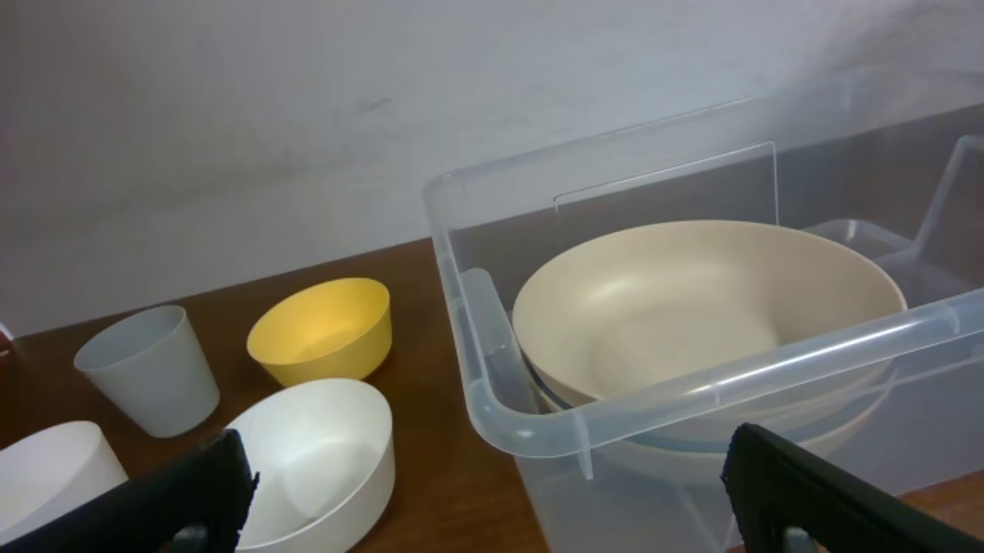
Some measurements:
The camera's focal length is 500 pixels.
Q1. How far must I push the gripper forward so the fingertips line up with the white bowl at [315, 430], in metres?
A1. Around 0.188 m

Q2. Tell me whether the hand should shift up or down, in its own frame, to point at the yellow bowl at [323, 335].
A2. Down

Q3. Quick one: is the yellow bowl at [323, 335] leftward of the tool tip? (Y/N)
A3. Y

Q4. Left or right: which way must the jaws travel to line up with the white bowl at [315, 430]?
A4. Left

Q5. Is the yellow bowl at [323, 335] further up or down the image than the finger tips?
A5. Up

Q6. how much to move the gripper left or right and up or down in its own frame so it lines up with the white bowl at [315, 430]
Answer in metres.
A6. 0.121 m left, 0.171 m down

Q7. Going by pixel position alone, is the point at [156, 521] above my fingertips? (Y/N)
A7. N

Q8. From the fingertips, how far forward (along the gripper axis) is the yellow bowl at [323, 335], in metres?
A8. Around 0.309 m

